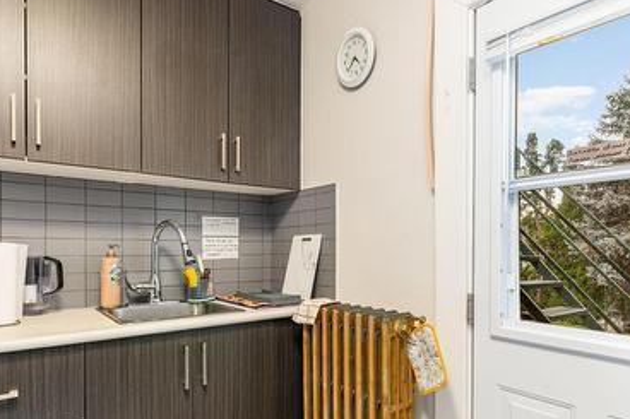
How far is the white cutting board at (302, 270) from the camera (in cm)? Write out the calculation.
Edges: (313, 233), (301, 299)
Real span ≈ 35.4 cm
Span in pixels = sqrt((313 - 301)^2 + (299 - 233)^2) = 67 px
Focal length ≈ 400 px
Depth = focal length * real span / span in pixels = 400 * 35.4 / 67 = 211.3 cm
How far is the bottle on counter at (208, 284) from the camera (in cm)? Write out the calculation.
Edges: (206, 267), (209, 297)
Real span ≈ 15.8 cm
Span in pixels = sqrt((209 - 206)^2 + (297 - 267)^2) = 30 px
Depth = focal length * real span / span in pixels = 400 * 15.8 / 30 = 210.7 cm
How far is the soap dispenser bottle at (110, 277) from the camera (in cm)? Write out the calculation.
Edges: (110, 244), (110, 310)
Real span ≈ 30.0 cm
Span in pixels = 310 - 244 = 66 px
Depth = focal length * real span / span in pixels = 400 * 30.0 / 66 = 181.8 cm
